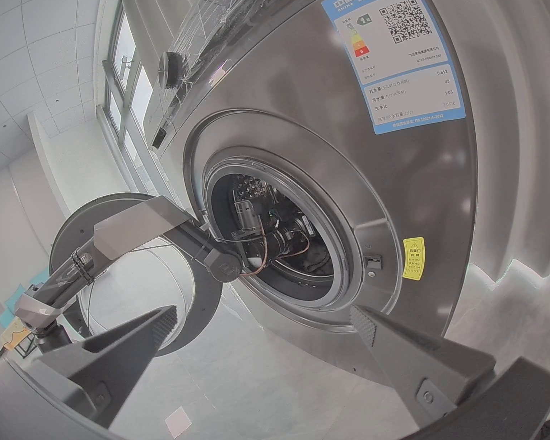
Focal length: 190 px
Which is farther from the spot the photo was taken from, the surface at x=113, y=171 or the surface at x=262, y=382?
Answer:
The surface at x=113, y=171
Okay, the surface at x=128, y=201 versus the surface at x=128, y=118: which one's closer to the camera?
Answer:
The surface at x=128, y=201
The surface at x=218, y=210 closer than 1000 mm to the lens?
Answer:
Yep
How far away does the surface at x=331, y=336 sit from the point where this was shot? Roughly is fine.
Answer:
~359 mm
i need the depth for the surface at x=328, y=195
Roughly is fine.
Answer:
~194 mm
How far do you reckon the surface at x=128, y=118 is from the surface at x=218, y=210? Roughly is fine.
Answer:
~2841 mm
